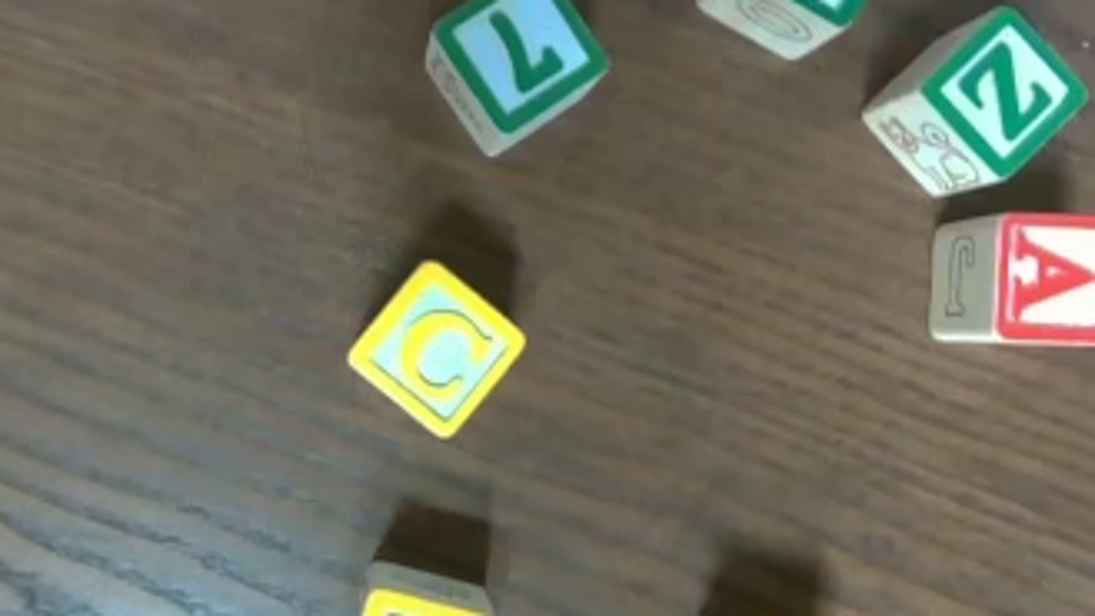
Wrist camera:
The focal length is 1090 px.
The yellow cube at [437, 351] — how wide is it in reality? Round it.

Around 3 centimeters

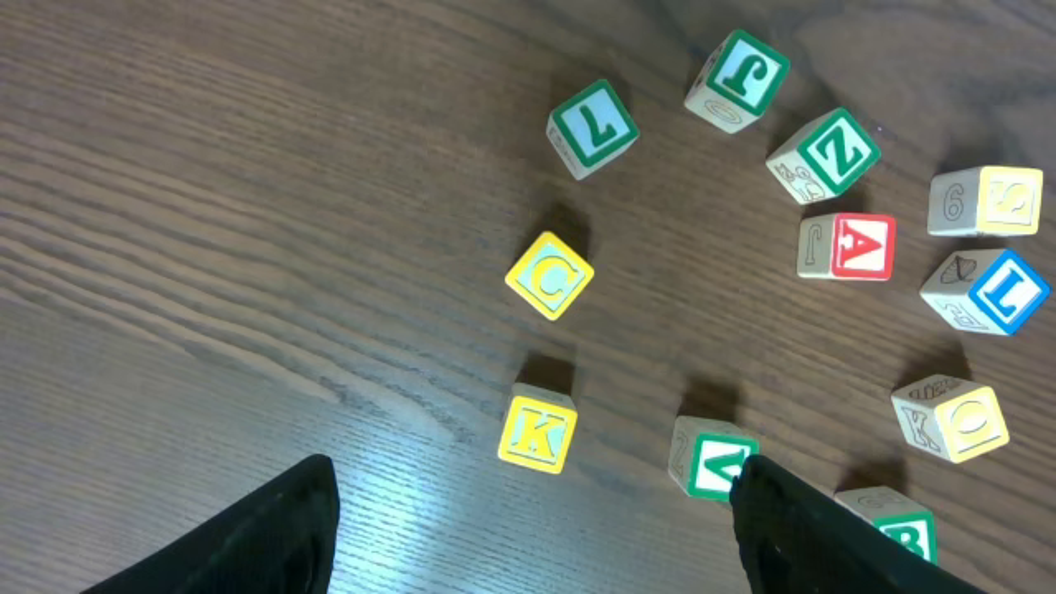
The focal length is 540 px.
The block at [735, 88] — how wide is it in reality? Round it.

Around 3 centimeters

